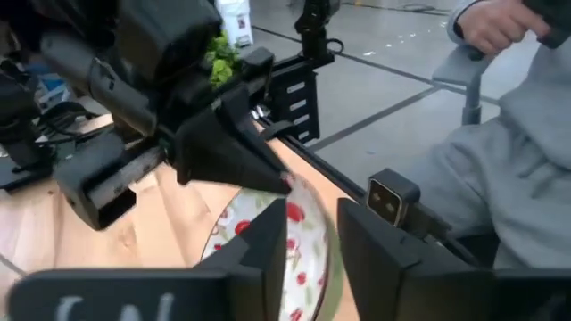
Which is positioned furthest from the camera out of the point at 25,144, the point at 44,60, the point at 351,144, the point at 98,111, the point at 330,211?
the point at 351,144

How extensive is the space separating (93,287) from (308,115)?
69.9 centimetres

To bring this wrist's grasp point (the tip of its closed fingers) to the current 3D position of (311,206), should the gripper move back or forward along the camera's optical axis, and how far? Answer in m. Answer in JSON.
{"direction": "forward", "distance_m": 0.068}

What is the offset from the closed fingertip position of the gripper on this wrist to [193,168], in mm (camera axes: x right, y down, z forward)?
(-75, -15, 90)

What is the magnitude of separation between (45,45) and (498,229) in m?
0.638

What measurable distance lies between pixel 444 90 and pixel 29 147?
239.9 centimetres

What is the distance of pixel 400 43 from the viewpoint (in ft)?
10.138

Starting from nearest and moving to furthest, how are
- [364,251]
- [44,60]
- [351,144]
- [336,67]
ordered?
[364,251]
[44,60]
[351,144]
[336,67]

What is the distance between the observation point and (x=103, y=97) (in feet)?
0.635

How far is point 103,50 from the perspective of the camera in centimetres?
19.1

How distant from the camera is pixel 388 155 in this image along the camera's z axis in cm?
167.2

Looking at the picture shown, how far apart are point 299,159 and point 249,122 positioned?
22.3 cm

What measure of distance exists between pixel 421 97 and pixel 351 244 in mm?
2324

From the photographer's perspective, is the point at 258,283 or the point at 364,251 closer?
the point at 258,283

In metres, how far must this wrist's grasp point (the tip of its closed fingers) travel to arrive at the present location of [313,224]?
0.070

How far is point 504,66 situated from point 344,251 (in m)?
2.621

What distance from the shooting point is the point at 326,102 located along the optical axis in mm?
2279

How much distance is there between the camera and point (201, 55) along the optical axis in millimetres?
191

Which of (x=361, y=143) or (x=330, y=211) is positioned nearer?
(x=330, y=211)

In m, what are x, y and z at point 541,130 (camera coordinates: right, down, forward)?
(0.470, -0.060, 0.531)

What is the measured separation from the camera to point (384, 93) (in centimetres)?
226.3

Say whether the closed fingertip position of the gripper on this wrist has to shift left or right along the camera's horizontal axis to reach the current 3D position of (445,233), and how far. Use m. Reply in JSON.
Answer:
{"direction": "right", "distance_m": 0.131}

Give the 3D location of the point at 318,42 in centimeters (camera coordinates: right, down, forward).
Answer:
(6.9, -27.7, 66.2)

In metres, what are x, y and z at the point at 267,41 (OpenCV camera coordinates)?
(-0.250, -1.479, 3.502)

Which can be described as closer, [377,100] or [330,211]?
[330,211]

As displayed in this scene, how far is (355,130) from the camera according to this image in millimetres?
1917

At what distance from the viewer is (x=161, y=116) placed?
18.0 cm
